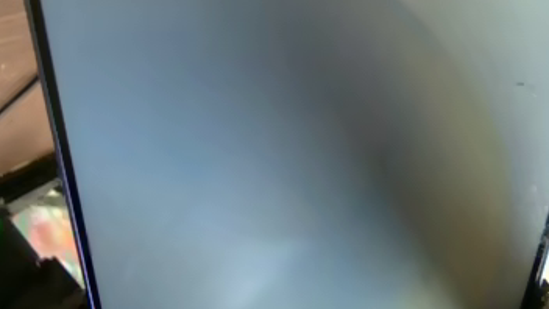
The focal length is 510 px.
Okay, the surface at (507, 17) versus the surface at (21, 130): which one's closer to the camera? Answer in a sentence.
The nearer one is the surface at (507, 17).

Check whether the distance from the camera to the surface at (31, 56) exceeds 30 inches.
Nope.

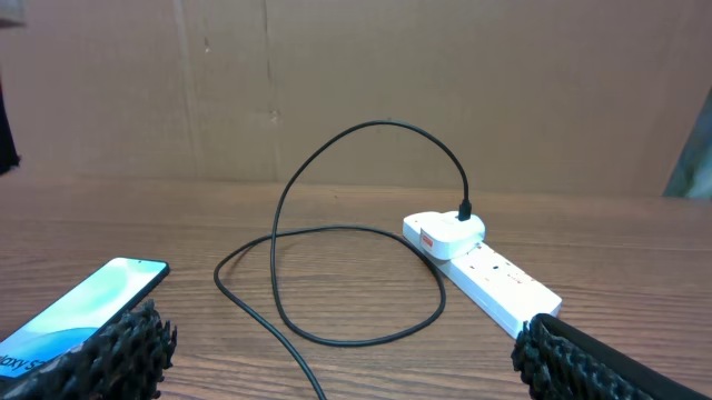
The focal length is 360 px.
Okay, the surface at (497, 239) versus the surface at (79, 117): which one's closer to the camera? Answer in a sentence.
The nearer one is the surface at (497, 239).

Check whether the distance from the camera to the surface at (141, 343) exceeds 5.8 inches.
Nope.

